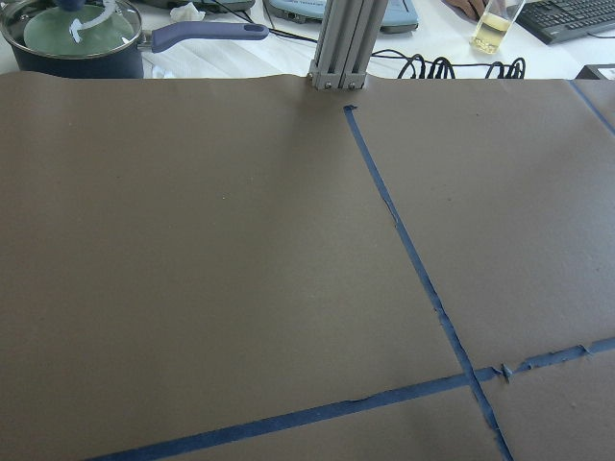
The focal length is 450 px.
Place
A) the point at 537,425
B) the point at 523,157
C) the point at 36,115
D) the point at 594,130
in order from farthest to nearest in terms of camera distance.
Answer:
the point at 594,130 > the point at 523,157 > the point at 36,115 > the point at 537,425

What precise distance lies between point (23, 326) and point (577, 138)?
669 millimetres

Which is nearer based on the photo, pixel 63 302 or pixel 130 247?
pixel 63 302

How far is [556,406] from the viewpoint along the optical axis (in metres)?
0.37

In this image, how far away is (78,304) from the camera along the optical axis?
0.35 meters

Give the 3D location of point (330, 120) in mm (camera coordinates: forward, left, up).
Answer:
(533, -26, 134)

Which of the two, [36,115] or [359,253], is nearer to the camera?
[359,253]

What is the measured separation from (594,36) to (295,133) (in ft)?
3.08

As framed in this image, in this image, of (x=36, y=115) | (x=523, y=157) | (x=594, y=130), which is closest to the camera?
(x=36, y=115)

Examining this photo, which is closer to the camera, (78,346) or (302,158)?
(78,346)

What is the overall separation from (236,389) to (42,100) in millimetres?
366

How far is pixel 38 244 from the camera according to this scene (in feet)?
1.21

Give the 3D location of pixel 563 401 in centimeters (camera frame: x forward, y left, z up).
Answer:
(37.2, -21.3, -14.1)

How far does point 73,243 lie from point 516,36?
38.48 inches

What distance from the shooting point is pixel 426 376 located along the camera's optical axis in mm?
363

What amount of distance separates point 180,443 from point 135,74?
1.608 ft

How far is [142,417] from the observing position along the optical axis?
1.008ft

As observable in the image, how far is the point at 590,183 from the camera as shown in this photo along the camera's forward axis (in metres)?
0.55

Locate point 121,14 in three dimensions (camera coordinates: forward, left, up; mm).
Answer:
(578, 242, 283)

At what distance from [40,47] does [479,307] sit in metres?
0.57

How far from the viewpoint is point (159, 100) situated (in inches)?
19.65

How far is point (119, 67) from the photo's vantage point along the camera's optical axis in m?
0.57

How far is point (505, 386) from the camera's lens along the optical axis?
1.216ft
